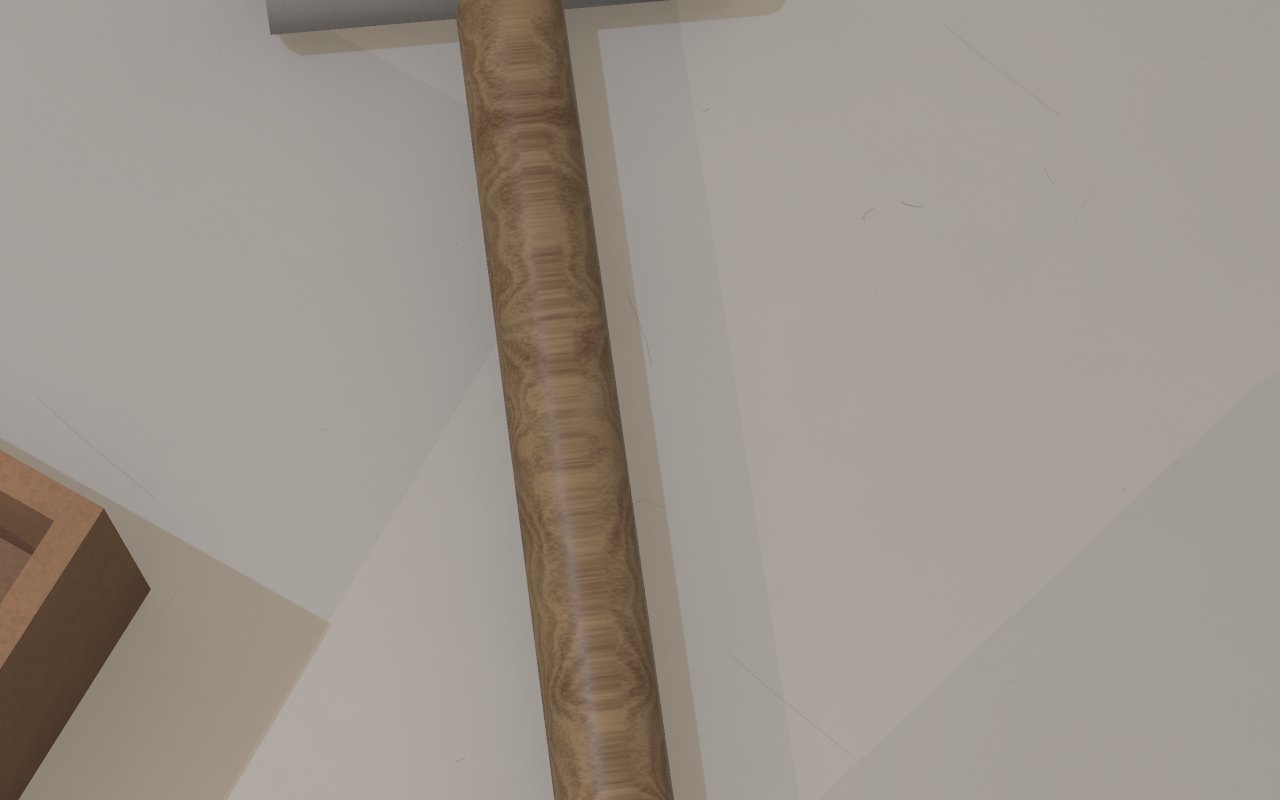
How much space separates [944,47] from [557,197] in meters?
0.110

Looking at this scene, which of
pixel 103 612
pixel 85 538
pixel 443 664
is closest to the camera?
pixel 85 538

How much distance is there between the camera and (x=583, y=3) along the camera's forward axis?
53.5 centimetres

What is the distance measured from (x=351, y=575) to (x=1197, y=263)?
8.29 inches

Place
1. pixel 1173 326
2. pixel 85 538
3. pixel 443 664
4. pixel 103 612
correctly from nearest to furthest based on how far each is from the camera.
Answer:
pixel 85 538 < pixel 103 612 < pixel 443 664 < pixel 1173 326

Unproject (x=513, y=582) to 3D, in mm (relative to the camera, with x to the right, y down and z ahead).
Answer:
(-28, 40, 507)

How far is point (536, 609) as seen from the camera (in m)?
0.488

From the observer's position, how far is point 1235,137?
0.553m

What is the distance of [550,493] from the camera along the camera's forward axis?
489 millimetres

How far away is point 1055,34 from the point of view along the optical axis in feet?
1.825

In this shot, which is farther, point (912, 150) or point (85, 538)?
point (912, 150)

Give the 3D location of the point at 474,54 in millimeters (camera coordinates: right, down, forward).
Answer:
(-37, -78, 520)

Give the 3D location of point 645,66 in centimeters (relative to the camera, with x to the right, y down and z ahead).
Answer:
(0.1, -7.9, 54.5)

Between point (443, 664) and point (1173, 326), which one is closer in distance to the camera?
point (443, 664)

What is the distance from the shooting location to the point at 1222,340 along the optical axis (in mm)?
538

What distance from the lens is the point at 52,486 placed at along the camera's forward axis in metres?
0.427

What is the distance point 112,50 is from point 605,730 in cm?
19.8

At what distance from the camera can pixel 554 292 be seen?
1.640ft

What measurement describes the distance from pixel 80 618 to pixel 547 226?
13.1 cm

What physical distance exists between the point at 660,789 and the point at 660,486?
0.073m

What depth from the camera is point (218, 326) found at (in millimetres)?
518

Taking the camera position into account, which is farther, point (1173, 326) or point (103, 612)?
point (1173, 326)

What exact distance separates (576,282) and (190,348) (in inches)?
3.50
